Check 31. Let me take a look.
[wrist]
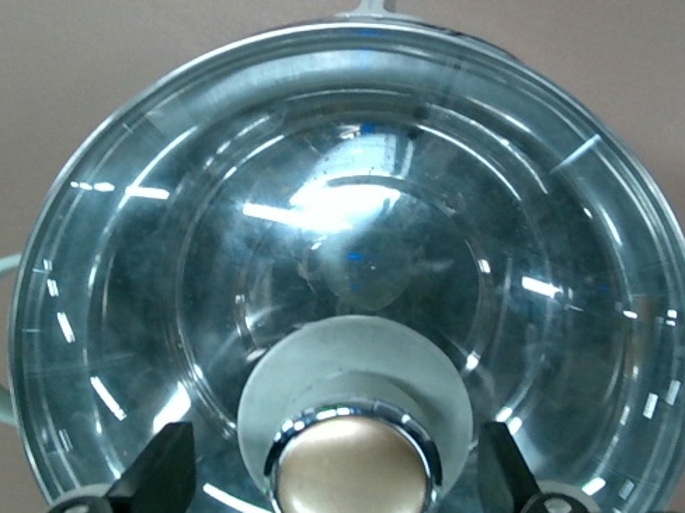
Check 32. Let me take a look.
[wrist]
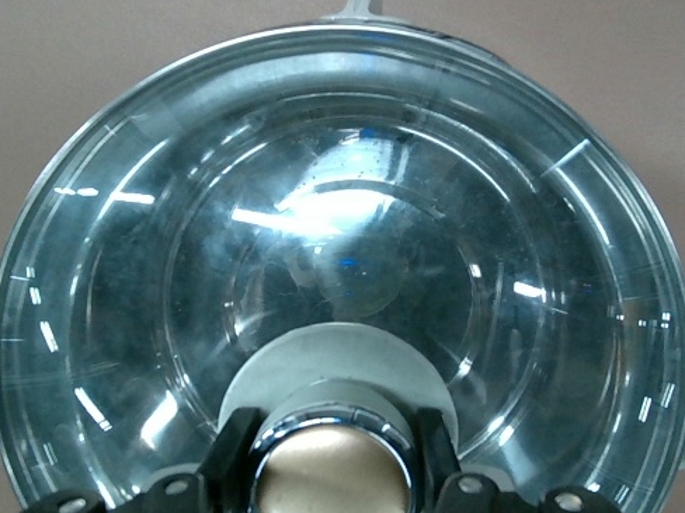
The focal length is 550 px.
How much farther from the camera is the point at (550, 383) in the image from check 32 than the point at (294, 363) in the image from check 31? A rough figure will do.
6 centimeters
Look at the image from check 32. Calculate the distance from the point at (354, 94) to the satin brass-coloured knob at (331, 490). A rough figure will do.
approx. 13 centimeters
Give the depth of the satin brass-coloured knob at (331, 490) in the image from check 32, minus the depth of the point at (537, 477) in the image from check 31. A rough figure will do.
-7 centimeters
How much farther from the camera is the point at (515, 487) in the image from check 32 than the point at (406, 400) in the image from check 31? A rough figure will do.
7 centimeters
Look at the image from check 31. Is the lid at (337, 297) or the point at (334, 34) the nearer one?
the point at (334, 34)
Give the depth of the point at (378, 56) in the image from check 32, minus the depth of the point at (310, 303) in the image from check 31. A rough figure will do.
-3 centimeters
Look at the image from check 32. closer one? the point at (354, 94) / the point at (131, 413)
the point at (354, 94)
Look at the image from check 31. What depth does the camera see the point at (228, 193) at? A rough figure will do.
approx. 20 centimeters
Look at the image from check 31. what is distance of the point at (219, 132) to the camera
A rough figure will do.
approx. 19 centimeters
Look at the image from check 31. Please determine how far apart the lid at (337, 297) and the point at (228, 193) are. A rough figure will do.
approx. 6 centimeters
